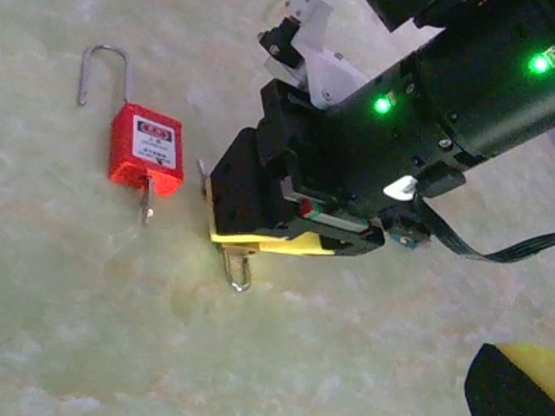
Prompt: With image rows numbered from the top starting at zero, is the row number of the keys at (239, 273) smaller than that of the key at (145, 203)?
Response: No

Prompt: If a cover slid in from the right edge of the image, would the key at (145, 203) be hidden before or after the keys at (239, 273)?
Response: After

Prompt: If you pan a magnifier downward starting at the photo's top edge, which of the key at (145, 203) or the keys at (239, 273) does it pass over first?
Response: The key

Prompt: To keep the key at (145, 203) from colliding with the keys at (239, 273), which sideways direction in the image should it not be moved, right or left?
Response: Right

